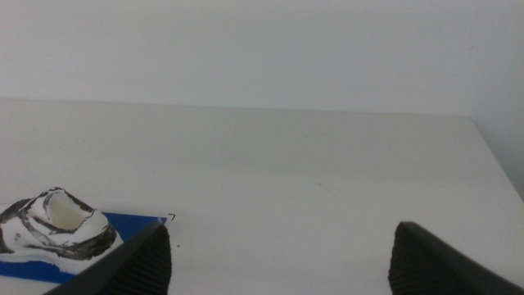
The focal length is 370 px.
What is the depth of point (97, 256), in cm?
32.7
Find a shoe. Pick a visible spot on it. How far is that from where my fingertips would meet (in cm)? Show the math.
Where the fingertips would meet: pixel (282, 245), depth ≈ 11.9 cm
Shoe: pixel (57, 232), depth ≈ 31.7 cm
Forward = object depth - fingertip depth = 31.7 - 11.9 = 19.8 cm
Right of the fingertips ≈ -18.0 cm
Down from the fingertips ≈ 4.1 cm
Straight-line distance = √(forward² + right² + down²) = √(19.8² + (-18.0)² + 4.1²) = 27.1 cm
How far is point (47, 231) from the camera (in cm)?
31.6
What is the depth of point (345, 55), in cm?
57.7
